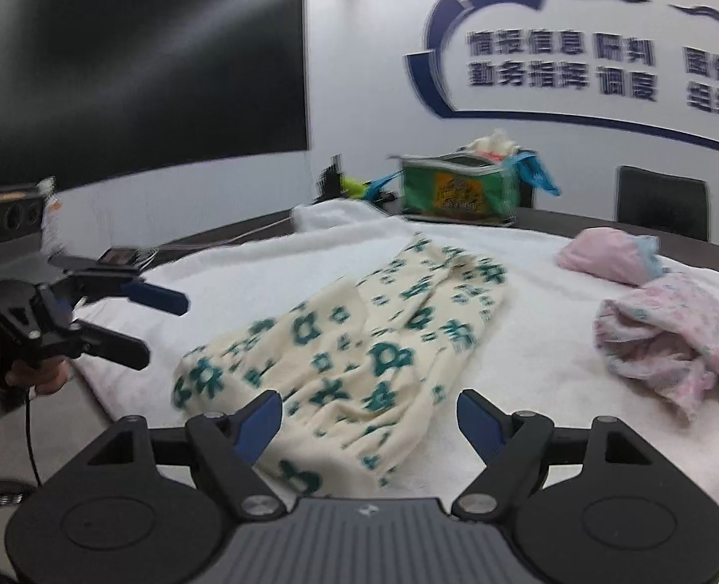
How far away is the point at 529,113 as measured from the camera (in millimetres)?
2288

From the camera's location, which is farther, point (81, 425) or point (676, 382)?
point (81, 425)

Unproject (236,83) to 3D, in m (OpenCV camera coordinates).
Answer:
(-0.836, -1.418, 2.154)

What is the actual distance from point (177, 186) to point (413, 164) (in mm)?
1725

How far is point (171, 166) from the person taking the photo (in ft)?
6.420

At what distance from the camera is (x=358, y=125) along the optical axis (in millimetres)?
3115

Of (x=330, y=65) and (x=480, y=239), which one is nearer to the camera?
(x=480, y=239)

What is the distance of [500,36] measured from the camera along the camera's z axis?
2.165 metres

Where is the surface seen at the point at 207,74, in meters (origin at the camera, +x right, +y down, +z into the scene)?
(-0.984, -1.410, 1.965)

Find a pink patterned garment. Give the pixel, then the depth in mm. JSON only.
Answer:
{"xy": [686, 342], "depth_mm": 196}

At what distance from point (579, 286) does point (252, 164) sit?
2426mm

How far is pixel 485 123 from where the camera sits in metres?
2.506

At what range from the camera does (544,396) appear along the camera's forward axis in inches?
9.30

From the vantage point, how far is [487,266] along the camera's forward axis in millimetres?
410

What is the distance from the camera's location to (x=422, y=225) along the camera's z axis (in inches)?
28.50

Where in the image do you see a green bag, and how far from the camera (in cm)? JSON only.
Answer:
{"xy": [456, 187], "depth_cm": 81.5}

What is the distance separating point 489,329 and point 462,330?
5.8 centimetres

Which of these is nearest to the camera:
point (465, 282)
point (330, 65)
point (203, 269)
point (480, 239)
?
point (465, 282)

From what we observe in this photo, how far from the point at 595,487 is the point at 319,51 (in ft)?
10.847
